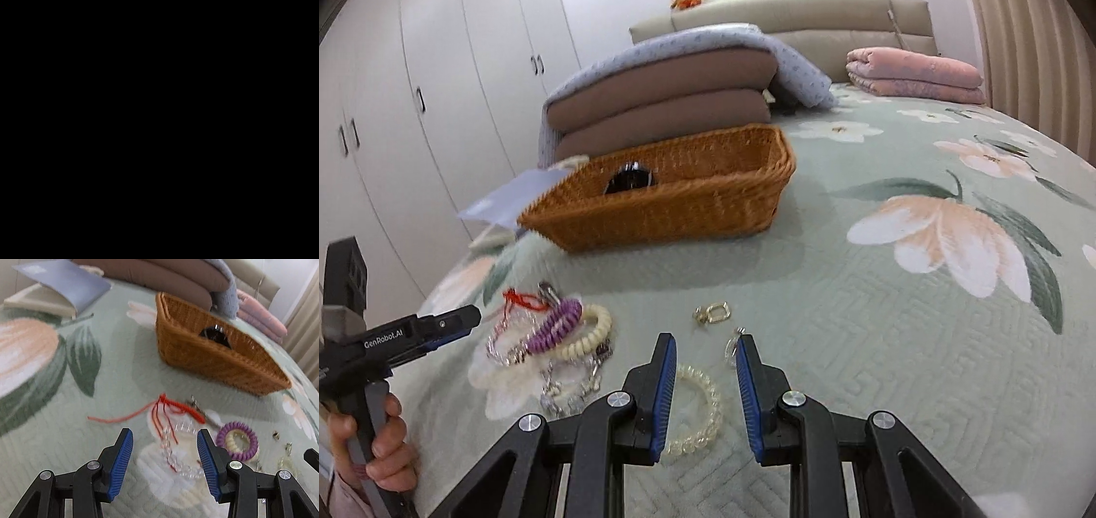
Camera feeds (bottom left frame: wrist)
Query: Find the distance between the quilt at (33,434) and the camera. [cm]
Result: The quilt at (33,434) is at a depth of 10.4 cm.
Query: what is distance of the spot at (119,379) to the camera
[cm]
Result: The camera depth at the spot at (119,379) is 18.4 cm.
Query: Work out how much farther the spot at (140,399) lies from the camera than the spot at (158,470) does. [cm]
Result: From the camera, the spot at (140,399) is more distant than the spot at (158,470) by 4.8 cm.
